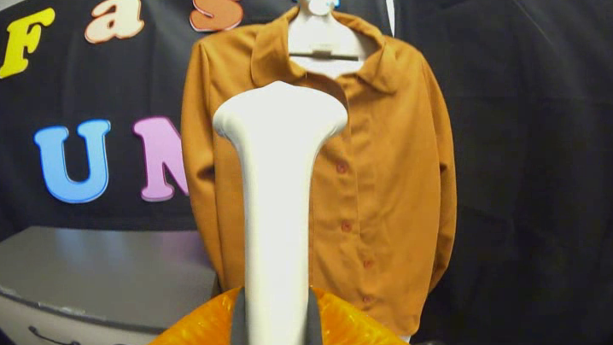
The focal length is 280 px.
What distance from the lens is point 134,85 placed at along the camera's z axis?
782mm

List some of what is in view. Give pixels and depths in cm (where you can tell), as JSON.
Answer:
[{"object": "mustard-brown buttoned shirt", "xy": [383, 175], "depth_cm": 43.8}, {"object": "upright white plastic garment steamer", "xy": [277, 208], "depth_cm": 13.2}, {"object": "white hanger", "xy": [319, 34]}, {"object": "black cloth", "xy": [545, 149]}, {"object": "grey cabinet", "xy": [93, 277], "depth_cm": 30.5}]

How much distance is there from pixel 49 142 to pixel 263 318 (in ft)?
3.479

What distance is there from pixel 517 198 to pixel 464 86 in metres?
0.463

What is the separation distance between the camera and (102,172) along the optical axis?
0.778 meters

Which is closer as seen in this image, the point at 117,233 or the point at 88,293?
the point at 88,293

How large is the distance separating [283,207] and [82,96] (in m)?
0.998

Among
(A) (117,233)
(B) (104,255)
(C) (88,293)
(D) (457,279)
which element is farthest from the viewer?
(D) (457,279)

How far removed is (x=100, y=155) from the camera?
0.767 meters

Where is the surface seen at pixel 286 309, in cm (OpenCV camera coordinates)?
(-0.7, 7.0, 11.0)

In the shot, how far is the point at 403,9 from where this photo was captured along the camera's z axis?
106.6cm

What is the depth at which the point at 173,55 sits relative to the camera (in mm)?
816

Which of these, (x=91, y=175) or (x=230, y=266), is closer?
(x=230, y=266)

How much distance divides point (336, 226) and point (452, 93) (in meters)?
0.788

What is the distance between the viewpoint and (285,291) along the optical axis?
115 millimetres

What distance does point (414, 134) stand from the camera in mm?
446

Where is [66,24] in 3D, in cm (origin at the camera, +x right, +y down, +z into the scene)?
(-88.2, -64.9, 59.6)

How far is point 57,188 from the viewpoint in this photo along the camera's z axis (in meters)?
0.702
